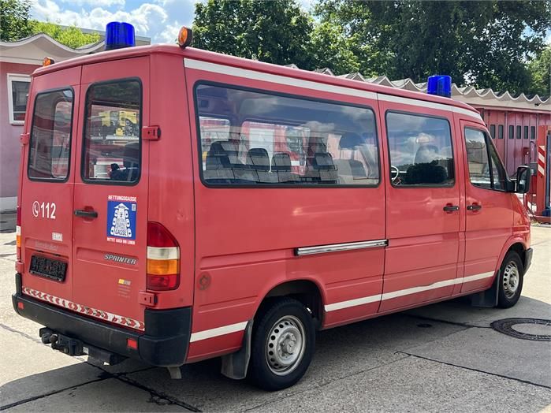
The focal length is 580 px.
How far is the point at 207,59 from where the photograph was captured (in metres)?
4.03

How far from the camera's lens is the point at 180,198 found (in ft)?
12.5

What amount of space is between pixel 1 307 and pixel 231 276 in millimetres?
4039

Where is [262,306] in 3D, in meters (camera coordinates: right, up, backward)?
(-0.10, -0.78, -4.49)

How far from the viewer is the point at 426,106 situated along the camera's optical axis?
19.5ft

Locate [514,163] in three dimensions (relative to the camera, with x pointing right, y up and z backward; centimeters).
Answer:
(869, 156, -2117)

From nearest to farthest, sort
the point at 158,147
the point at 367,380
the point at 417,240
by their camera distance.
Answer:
the point at 158,147
the point at 367,380
the point at 417,240

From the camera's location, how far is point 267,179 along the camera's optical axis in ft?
14.4

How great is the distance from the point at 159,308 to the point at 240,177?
43.4 inches

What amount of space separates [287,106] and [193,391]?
7.68 ft

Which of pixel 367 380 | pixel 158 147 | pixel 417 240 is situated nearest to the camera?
pixel 158 147

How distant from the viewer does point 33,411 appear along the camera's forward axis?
160 inches

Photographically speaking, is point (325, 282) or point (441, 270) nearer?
point (325, 282)

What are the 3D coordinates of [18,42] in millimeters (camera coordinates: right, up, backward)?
(-6850, 4381, -15508)

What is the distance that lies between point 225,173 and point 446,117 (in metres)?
3.11

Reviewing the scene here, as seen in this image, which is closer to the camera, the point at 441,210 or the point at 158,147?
the point at 158,147

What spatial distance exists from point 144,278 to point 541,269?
25.4 ft

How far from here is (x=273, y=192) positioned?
173 inches

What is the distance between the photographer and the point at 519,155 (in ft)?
69.3

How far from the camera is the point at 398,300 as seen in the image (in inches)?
220

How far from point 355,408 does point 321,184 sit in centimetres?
176

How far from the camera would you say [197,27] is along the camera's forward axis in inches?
1276

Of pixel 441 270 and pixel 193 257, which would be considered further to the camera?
pixel 441 270
